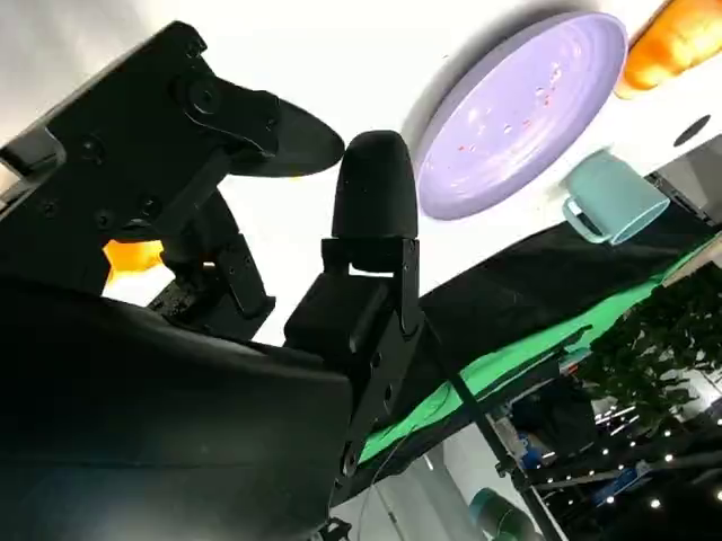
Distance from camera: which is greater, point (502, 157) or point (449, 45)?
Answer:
Point (502, 157)
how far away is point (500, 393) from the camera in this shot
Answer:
1219 mm
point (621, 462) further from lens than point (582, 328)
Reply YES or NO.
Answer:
YES
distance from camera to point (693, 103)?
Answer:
548 mm
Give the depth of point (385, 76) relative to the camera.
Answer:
262 mm
